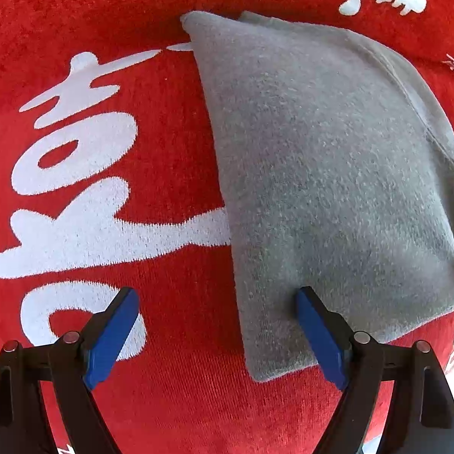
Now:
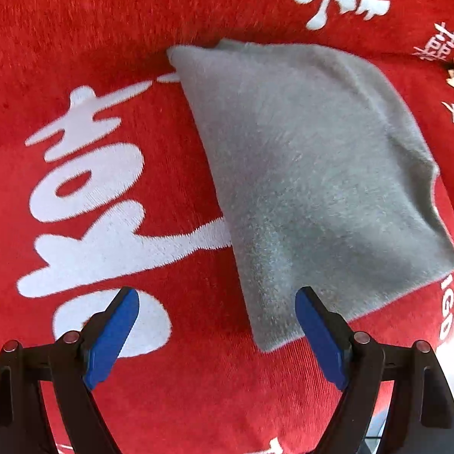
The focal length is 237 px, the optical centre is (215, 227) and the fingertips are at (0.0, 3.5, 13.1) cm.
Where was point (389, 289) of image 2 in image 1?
[410, 318]
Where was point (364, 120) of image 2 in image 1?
[403, 115]
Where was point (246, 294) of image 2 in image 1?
[243, 309]
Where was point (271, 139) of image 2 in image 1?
[298, 116]
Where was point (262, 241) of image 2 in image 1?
[273, 246]
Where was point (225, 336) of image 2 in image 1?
[211, 354]
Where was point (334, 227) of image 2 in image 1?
[360, 238]
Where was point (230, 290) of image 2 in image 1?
[223, 301]
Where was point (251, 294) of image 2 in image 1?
[251, 311]
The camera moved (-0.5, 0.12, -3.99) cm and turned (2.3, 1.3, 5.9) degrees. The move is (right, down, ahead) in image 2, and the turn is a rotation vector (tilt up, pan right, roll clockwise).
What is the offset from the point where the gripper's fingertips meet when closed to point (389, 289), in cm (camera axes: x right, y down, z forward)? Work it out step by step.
Same point in image 1: (410, 318)
Lens distortion: too large to triangulate
Depth ~ 14.4 cm
Right of the camera ~ 13.6 cm
Down from the camera ~ 4.9 cm
From the fingertips = (right, down, depth) - fingertips = (13.6, 4.9, 14.4) - (0.0, 3.5, 13.1) = (13.6, 1.4, 1.3) cm
Would the fingertips close on that exact spot? no
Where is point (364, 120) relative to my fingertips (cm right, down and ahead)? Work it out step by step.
Same point in image 1: (403, 115)
Lens distortion: too large to triangulate
Depth ~ 18.1 cm
Right of the camera ~ 14.6 cm
Down from the camera ~ -10.5 cm
From the fingertips = (right, down, depth) - fingertips = (14.6, -10.5, 18.1) - (0.0, 3.5, 13.1) = (14.6, -14.0, 5.0) cm
Would the fingertips close on that exact spot? no
